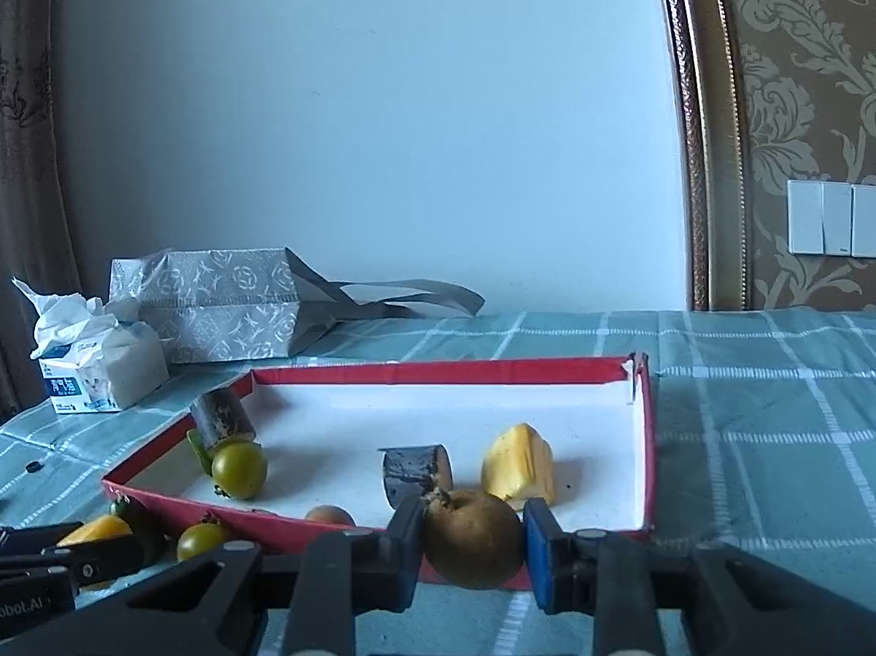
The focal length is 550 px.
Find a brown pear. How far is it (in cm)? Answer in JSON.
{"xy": [474, 540], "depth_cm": 12.0}
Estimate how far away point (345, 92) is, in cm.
73.7
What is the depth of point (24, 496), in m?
0.33
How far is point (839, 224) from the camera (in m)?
0.53
